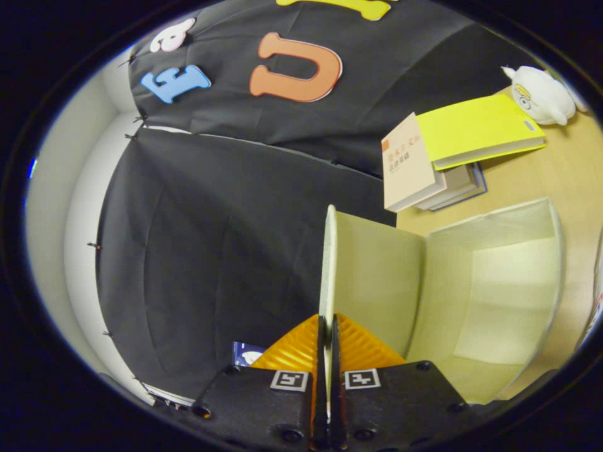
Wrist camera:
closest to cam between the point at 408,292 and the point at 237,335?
the point at 408,292
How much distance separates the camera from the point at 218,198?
It's 87.0 cm away.
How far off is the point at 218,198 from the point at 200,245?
I'd say 25.4 cm.
